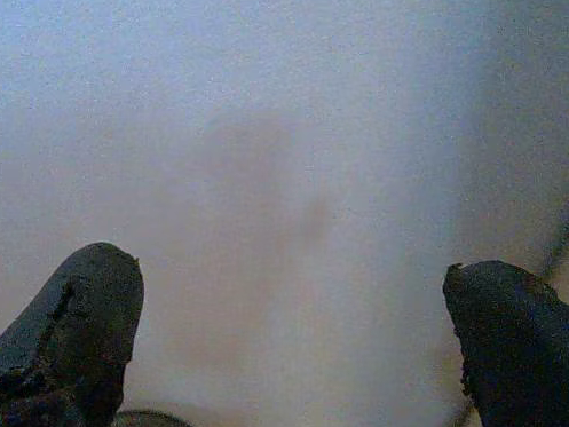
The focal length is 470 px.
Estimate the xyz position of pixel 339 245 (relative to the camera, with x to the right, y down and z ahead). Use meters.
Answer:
(0.044, 0.026, 0.379)

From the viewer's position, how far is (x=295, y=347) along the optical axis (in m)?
0.491

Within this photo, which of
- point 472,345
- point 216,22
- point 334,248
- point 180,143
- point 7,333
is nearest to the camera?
point 7,333

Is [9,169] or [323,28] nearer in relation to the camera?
[323,28]

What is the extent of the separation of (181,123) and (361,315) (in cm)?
26.2

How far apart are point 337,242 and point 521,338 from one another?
0.980 ft

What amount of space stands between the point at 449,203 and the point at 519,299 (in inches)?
10.91

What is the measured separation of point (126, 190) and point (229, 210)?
0.076 meters

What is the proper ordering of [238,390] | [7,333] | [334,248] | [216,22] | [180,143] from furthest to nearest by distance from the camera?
[238,390] → [334,248] → [180,143] → [216,22] → [7,333]

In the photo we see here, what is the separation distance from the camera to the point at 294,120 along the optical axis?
296 millimetres

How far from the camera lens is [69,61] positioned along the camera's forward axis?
10.27 inches

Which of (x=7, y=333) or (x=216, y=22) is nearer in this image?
(x=7, y=333)

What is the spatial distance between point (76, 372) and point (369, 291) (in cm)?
37.5

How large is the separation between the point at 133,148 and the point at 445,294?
24.7cm

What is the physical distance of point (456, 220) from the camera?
1.176ft

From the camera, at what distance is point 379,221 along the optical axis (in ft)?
1.180

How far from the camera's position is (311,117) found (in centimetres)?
29.4

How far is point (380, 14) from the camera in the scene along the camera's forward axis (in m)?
0.252

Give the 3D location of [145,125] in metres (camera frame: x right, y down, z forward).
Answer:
(-0.088, -0.056, 0.293)

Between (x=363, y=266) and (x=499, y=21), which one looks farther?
(x=363, y=266)

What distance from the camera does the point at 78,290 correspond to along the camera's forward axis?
0.076 m

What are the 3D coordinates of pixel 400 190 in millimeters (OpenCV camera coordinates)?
(83, -16, 338)

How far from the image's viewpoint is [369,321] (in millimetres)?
456
